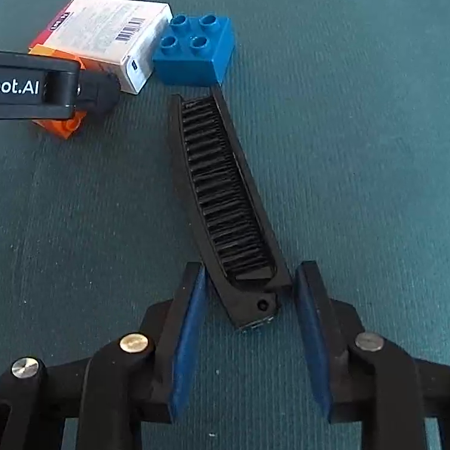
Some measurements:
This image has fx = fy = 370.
* **true width of the black folding comb at <224, 190>:** 2.8 centimeters
* **depth to the black folding comb at <224, 190>:** 14.2 centimeters
